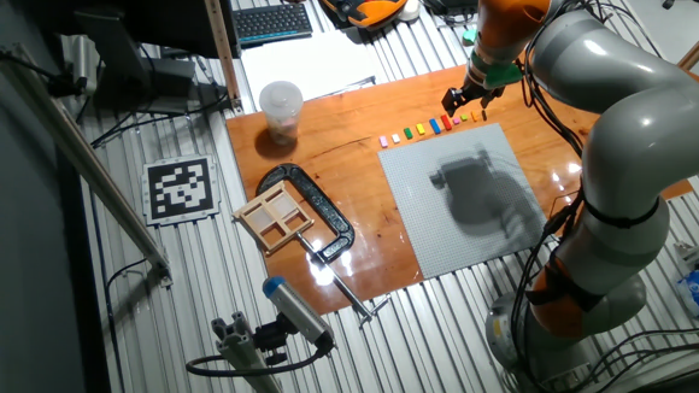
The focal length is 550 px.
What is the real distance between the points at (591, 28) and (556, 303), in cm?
45.6
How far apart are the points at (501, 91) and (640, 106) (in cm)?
57.8
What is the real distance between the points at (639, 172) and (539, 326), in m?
0.388
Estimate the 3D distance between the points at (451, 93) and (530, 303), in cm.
49.9
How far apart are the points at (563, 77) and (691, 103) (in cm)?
18.9
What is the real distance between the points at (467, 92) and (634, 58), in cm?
46.8
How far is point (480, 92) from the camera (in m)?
1.208
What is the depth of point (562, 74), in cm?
84.1
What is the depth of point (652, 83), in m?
0.778
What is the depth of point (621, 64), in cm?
80.4
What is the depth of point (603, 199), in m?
0.770
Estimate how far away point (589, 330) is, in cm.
95.1
